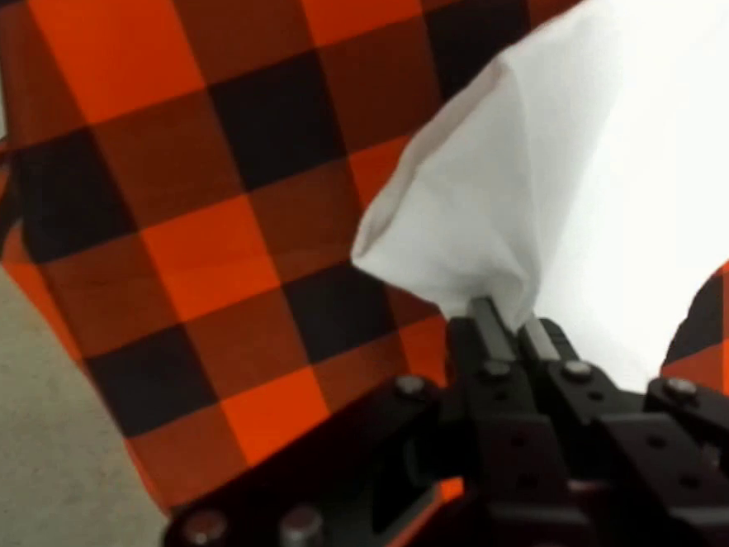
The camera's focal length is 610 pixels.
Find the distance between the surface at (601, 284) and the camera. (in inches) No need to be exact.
Its depth is about 7 inches.
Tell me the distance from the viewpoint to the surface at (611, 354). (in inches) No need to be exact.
Close to 7 inches.
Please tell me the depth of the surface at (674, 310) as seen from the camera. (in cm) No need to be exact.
20 centimetres.
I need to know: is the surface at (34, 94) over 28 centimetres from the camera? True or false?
False.
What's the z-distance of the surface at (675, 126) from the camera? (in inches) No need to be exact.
Looks like 7 inches.
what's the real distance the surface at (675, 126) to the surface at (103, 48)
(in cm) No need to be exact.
That's roughly 18 centimetres.
